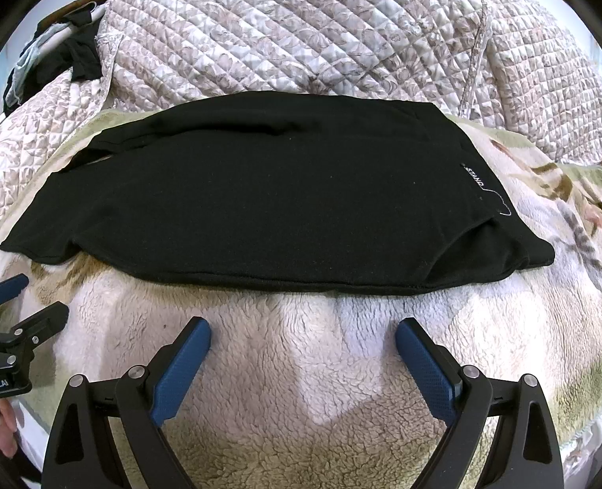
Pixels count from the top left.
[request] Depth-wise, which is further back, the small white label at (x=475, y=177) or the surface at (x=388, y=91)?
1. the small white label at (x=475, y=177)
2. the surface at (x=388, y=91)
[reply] 2
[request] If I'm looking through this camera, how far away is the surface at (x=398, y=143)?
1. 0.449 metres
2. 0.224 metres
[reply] 2
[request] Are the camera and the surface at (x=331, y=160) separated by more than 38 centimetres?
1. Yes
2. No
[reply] 2
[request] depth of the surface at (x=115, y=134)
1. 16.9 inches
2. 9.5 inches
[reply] 2
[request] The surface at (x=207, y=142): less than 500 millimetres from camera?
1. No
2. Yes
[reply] 2
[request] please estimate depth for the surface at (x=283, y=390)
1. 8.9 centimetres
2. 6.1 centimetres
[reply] 1
